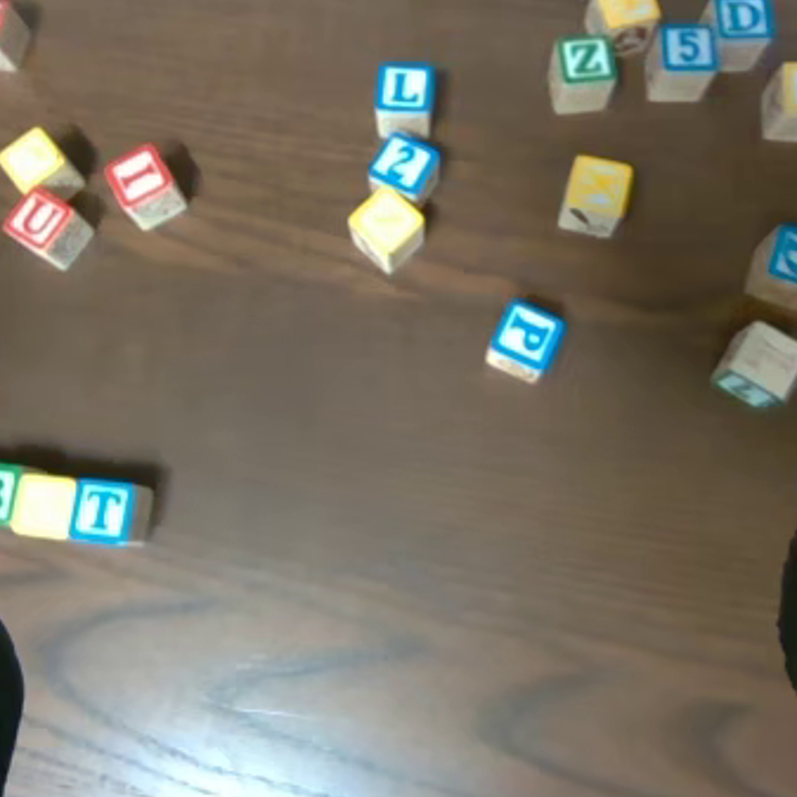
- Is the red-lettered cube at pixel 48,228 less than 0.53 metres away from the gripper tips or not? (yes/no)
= yes
